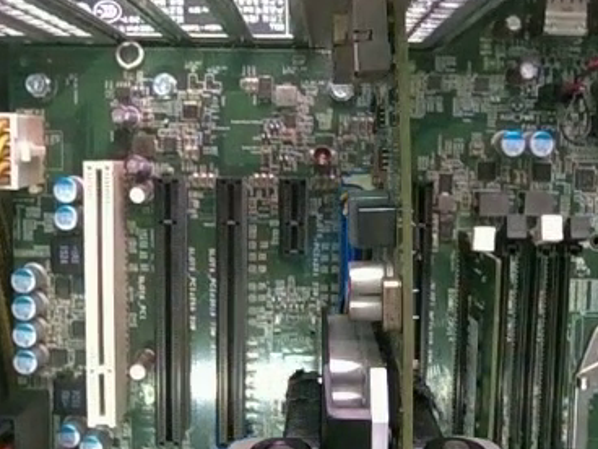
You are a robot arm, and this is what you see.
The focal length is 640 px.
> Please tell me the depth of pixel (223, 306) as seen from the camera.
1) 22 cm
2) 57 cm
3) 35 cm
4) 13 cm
1
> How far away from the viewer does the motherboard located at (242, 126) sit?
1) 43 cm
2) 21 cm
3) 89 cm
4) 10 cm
2
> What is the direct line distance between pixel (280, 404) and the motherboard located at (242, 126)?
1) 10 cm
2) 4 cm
1
